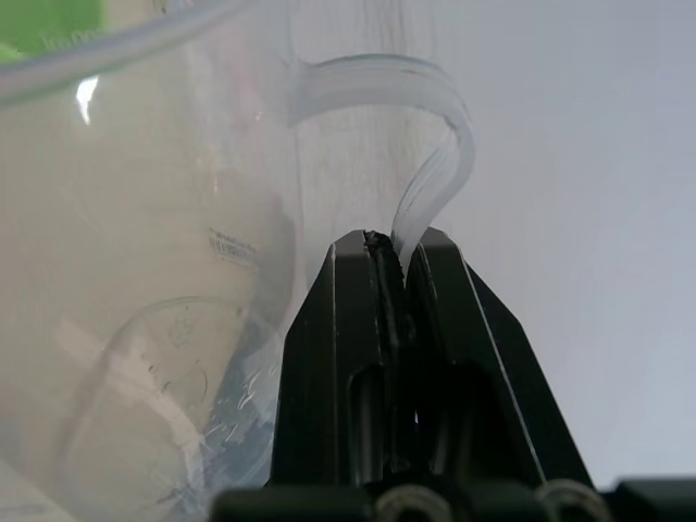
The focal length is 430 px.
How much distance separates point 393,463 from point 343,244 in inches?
1.46

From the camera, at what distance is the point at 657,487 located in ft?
0.177

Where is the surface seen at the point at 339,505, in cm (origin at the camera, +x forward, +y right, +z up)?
(5.2, -0.1, -3.0)

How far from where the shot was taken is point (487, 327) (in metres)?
0.063

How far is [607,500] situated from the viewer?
5.6 centimetres

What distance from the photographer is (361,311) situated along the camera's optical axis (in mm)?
64

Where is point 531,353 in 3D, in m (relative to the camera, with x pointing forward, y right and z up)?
(0.064, 0.028, -0.014)

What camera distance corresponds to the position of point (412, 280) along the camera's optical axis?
2.76 inches

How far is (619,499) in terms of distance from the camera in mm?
55

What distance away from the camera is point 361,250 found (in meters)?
0.074

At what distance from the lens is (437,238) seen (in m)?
0.076

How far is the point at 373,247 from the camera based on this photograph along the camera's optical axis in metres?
0.076

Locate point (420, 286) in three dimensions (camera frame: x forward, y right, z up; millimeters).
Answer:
(68, 12, -5)
